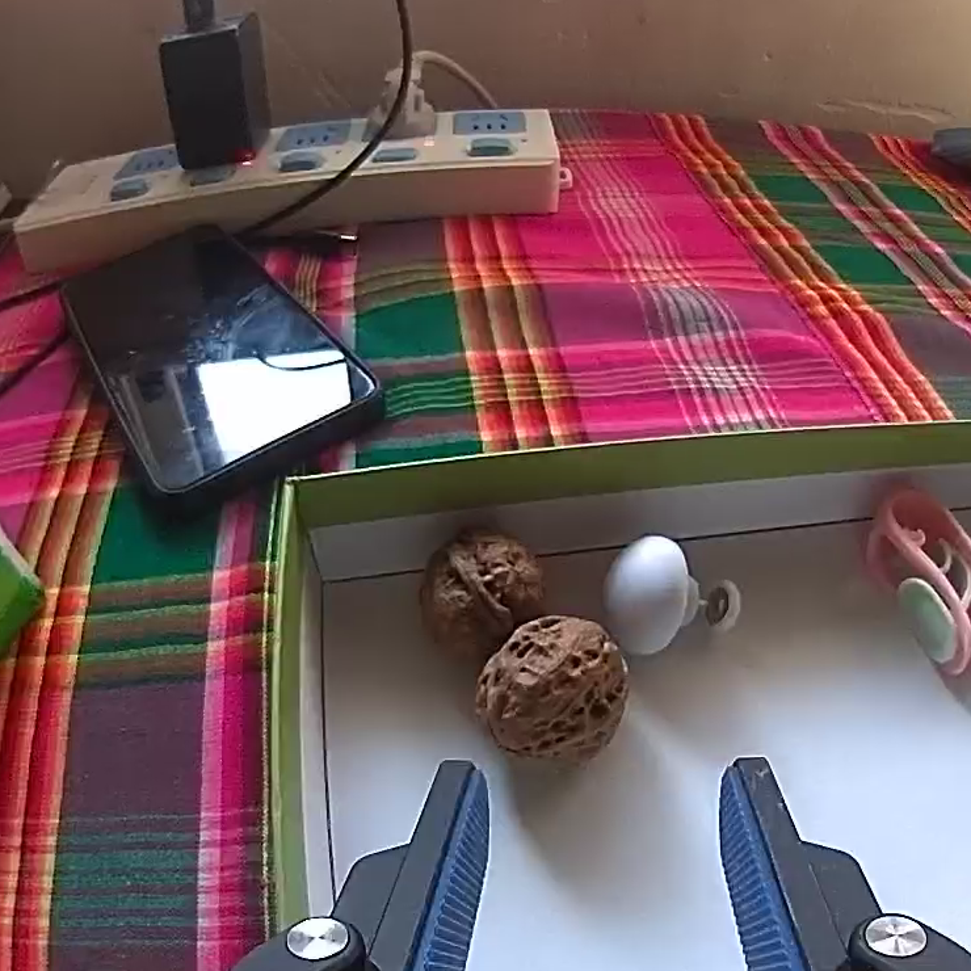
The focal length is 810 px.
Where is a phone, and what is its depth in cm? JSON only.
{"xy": [226, 386], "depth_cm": 22.1}
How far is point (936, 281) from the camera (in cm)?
31.8
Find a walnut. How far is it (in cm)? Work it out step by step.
Location: (554, 689)
Edges: (478, 680), (625, 694)
Size in the image = sqrt((625 - 478)^2 + (694 - 680)^2) = 148 px
Actual size: about 2.8 cm
Depth = focal length * actual size / size in the image = 810 * 2.8 / 148 = 15.3 cm
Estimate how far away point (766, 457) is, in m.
0.187
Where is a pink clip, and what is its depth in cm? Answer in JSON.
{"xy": [919, 553], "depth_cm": 18.5}
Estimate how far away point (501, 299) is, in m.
0.267
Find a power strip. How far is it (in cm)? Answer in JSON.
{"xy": [482, 162], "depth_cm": 29.9}
